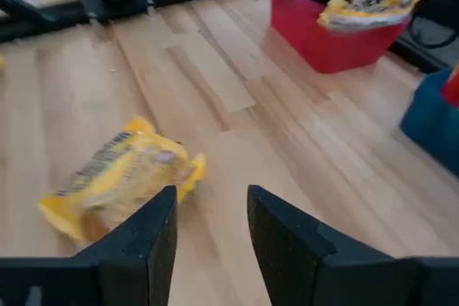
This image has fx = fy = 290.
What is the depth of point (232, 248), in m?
0.270
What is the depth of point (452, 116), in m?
0.290
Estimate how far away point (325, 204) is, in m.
0.295
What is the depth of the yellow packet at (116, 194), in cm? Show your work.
True size ≈ 13.4 cm
Endpoints: (70, 236), (176, 142)
Size in pixels = √((176 - 70)² + (236 - 142)²) = 142 px
Distance from the camera = focal length · true size / size in pixels = 290 · 13.4 / 142 = 27.4 cm
